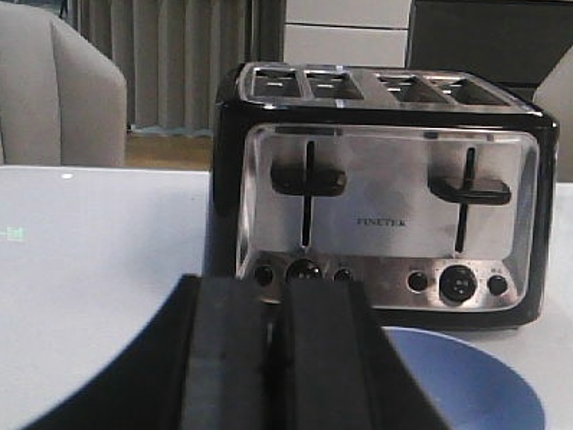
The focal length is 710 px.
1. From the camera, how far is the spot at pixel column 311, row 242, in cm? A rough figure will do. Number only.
53
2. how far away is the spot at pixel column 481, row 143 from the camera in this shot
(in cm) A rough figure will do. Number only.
50
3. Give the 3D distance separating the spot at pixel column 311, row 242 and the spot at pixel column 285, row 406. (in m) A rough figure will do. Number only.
0.44
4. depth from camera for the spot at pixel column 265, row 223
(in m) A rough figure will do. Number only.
0.52
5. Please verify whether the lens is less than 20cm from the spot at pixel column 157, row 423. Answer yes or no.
yes
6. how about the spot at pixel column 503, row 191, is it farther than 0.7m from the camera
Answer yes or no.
no
